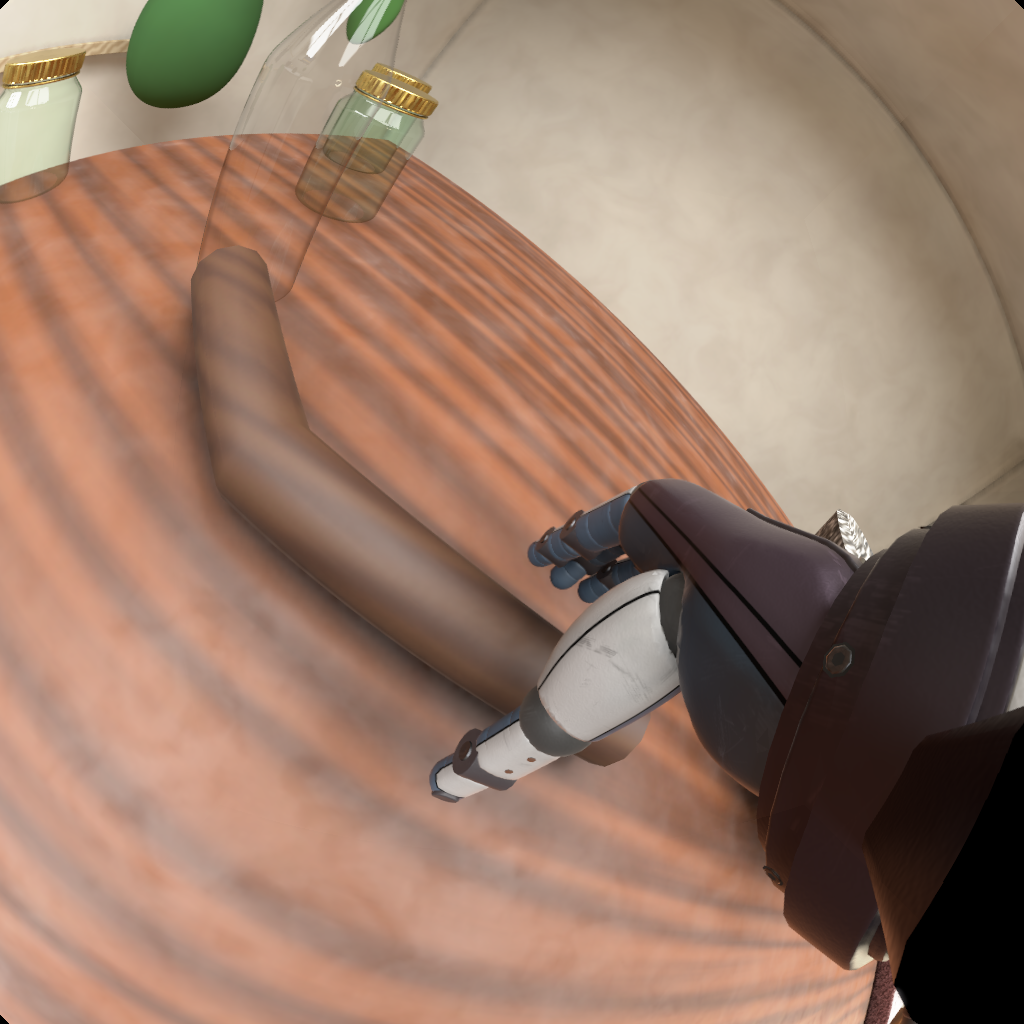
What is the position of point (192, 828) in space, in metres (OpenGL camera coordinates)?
(-0.103, -0.102, -0.086)

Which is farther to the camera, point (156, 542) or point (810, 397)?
point (810, 397)

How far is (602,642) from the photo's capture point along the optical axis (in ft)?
0.25

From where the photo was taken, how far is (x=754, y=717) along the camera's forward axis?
0.05 meters

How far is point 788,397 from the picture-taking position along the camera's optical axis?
8.193ft

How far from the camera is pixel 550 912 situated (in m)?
0.14

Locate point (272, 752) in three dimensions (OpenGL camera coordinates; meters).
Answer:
(-0.083, -0.083, -0.117)

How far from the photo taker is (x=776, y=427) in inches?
104.76

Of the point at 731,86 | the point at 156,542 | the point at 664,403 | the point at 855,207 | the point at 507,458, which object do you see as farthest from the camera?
the point at 855,207

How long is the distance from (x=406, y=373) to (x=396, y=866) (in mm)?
256

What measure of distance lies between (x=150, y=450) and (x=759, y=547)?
8.12 inches

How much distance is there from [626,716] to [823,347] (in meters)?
3.13

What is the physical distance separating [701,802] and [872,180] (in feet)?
10.49

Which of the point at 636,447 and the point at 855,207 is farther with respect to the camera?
the point at 855,207

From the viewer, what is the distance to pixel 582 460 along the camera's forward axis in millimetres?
324

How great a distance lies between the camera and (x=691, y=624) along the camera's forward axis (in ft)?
0.21

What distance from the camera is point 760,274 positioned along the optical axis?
6.872 feet

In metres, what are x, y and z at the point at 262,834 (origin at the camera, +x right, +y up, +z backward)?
(-0.083, -0.108, -0.099)

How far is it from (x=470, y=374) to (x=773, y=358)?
2.89 m

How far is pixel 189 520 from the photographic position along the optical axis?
136 mm

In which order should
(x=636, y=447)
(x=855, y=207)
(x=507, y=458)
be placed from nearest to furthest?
(x=507, y=458)
(x=636, y=447)
(x=855, y=207)

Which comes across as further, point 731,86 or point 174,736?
point 731,86

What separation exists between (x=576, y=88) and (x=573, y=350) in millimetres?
2742
